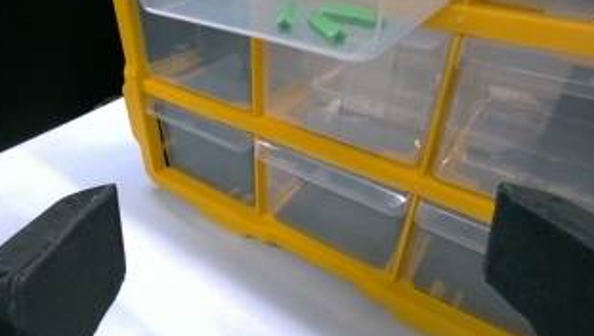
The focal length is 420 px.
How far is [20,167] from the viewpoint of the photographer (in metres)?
0.438

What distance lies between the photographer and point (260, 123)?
0.958 ft

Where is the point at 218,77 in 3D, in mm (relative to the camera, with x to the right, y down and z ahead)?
(-58, -67, 303)

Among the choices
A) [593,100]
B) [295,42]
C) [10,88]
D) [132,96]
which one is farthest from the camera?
[10,88]

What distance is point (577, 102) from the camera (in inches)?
7.31

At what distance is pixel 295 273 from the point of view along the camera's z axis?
334 mm

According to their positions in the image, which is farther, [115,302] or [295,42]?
[115,302]

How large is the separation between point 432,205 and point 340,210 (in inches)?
3.01

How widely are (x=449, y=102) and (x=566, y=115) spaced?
0.163ft

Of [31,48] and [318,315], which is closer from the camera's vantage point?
[318,315]

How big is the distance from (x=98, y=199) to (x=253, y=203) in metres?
0.274

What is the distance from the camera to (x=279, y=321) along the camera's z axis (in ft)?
0.975

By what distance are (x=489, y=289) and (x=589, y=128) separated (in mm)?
117

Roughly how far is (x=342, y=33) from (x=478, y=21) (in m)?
0.084

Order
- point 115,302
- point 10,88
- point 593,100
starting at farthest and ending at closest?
point 10,88
point 115,302
point 593,100

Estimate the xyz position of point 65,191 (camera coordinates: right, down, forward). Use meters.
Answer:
(-0.236, 0.024, 0.406)

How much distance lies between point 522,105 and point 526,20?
0.128 feet

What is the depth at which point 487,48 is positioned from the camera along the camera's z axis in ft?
0.624

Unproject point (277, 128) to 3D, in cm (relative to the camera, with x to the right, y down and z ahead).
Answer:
(-1.4, -2.7, 28.7)

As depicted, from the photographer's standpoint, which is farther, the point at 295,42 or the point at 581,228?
the point at 295,42

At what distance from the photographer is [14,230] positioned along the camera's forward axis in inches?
14.20

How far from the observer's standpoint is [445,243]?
0.262 m

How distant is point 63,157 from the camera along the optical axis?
0.456 m
